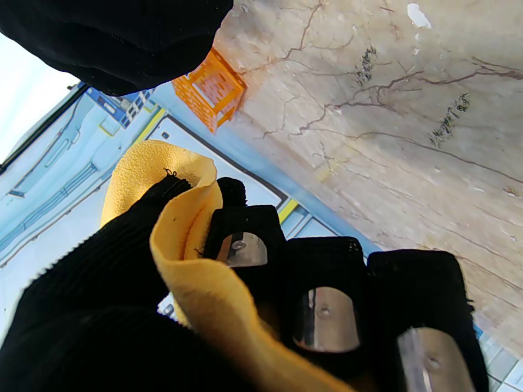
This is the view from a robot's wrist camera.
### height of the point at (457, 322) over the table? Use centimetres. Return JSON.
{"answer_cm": 9.0}

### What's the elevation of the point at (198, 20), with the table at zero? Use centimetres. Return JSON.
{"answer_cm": 5.6}

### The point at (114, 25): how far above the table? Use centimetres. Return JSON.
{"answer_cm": 8.9}

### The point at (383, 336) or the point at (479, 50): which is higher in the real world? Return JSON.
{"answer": "point at (383, 336)"}

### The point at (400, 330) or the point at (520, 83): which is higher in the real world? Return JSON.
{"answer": "point at (400, 330)"}

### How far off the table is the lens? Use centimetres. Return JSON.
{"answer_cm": 10.4}

